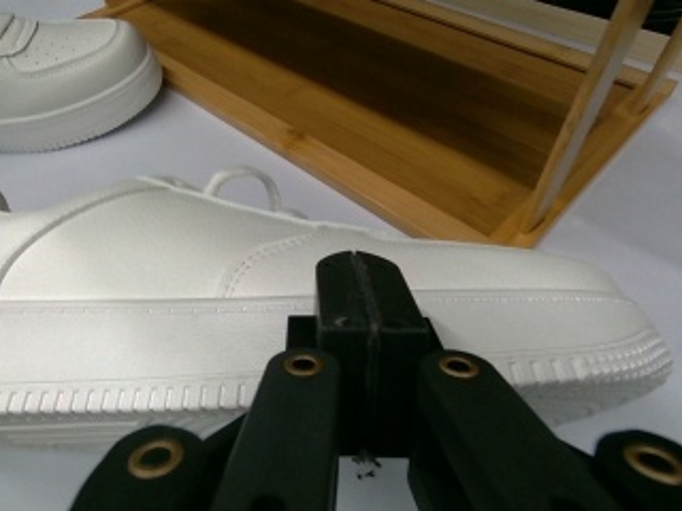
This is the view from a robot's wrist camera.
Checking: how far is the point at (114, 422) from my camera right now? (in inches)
3.6 inches
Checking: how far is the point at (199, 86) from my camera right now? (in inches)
13.9 inches
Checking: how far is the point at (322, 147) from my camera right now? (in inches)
11.9 inches
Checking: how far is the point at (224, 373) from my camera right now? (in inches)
3.7 inches
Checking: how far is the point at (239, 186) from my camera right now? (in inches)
11.6 inches
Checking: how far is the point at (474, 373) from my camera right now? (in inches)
2.8 inches
